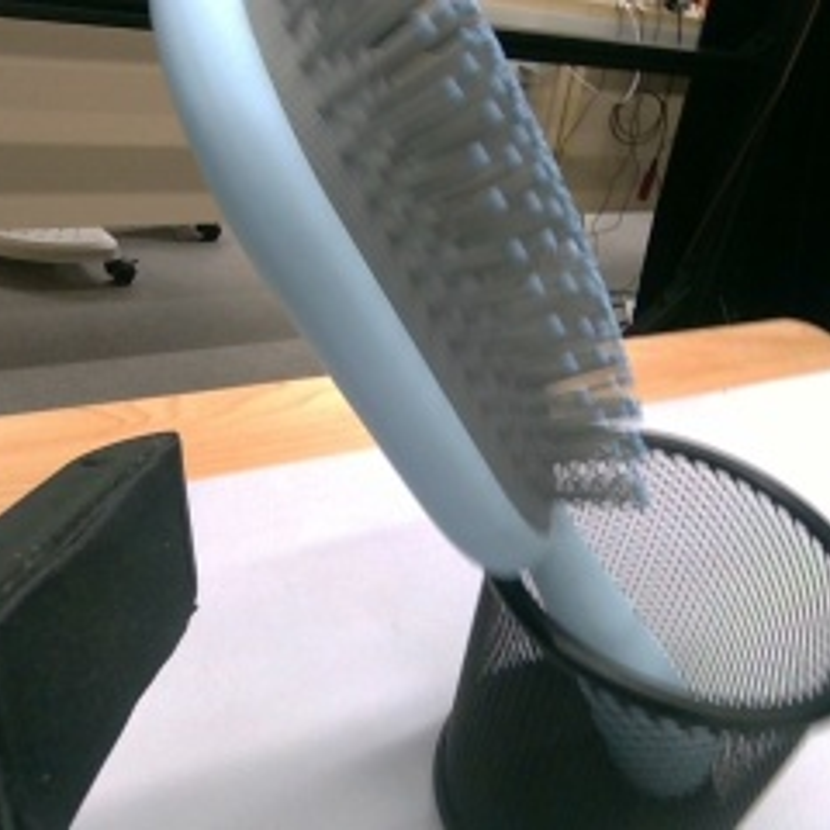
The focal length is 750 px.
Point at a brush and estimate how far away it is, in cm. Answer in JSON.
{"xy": [382, 171], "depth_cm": 9.8}
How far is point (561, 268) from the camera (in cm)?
10.8
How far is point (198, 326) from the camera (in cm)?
162.2
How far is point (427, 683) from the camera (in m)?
0.243
